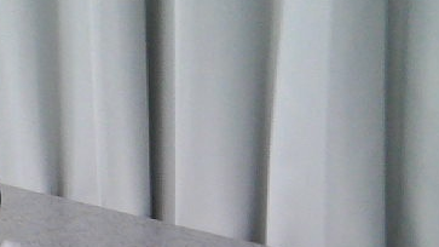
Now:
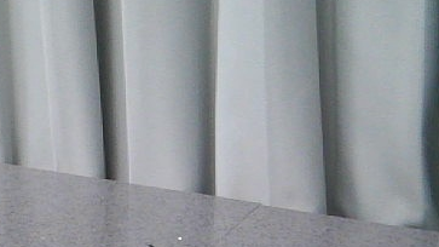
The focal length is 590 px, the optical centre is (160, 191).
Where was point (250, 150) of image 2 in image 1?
[305, 202]
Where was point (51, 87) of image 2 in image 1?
[99, 123]
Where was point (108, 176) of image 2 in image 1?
[153, 211]
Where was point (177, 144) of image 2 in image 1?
[227, 188]
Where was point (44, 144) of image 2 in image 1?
[89, 176]
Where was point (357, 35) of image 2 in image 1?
[427, 88]
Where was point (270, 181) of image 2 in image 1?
[325, 235]
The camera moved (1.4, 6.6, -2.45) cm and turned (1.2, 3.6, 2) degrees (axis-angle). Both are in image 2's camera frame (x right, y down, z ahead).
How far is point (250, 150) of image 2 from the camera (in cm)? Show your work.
Match in image 1: (305, 202)
Lens distortion: small
Without the rotation = (305, 202) rotated by (-1.2, -3.6, -2) degrees = (267, 210)
Shift in y = 210 - 150 = 60 px
Pixels from centre = 210 - 191 = 19 px
Depth = (focal length * move down - pixels from centre * move ahead) / shift = (590 * 6.6 - 19 * (-2.45)) / 60 = (3894 - (-46.55)) / 60 = 3940.55 / 60 = 65.7 cm
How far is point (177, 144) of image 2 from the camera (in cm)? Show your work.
Match in image 1: (227, 188)
Lens distortion: small
Without the rotation = (227, 188) rotated by (-1.2, -3.6, -2) degrees = (190, 199)
Shift in y = 199 - 144 = 55 px
Pixels from centre = 199 - 191 = 8 px
Depth = (focal length * move down - pixels from centre * move ahead) / shift = (590 * 6.6 - 8 * (-2.45)) / 55 = (3894 - (-19.6)) / 55 = 3913.6 / 55 = 71.2 cm
